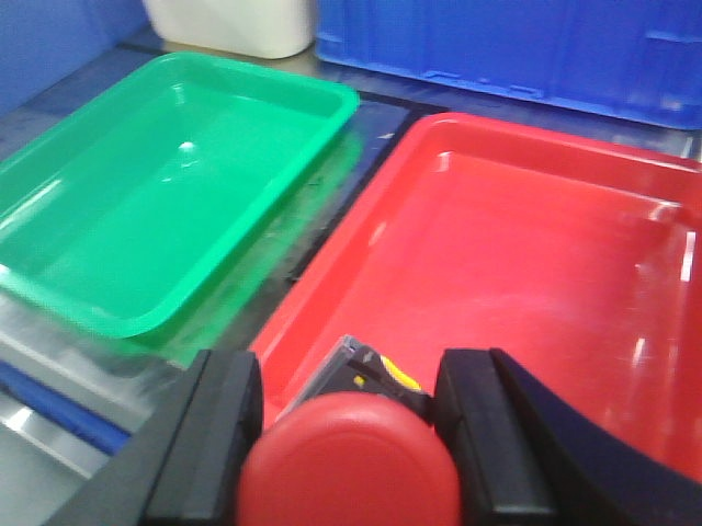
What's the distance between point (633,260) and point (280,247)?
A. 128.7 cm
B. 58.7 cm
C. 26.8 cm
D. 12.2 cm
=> C. 26.8 cm
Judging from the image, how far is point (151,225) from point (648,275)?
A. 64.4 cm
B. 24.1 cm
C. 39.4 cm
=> C. 39.4 cm
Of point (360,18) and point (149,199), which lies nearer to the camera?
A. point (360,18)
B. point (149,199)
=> B. point (149,199)
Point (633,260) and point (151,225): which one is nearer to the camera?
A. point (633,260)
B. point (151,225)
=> A. point (633,260)
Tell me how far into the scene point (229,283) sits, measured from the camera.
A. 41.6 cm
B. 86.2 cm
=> A. 41.6 cm
